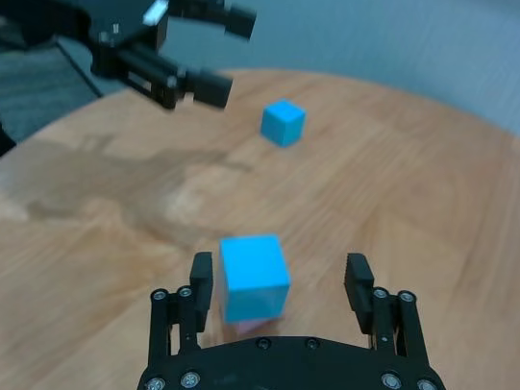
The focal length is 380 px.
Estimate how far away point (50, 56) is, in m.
1.938
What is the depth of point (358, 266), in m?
0.160
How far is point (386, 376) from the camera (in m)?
0.102
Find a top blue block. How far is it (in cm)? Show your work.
Pixel: (254, 276)
Edges: (252, 235), (258, 321)
Size in the image = sqrt((258 - 252)^2 + (321 - 235)^2) = 86 px
Actual size: about 4.4 cm
Distance = focal length * actual size / size in the image = 380 * 4.4 / 86 = 19.4 cm
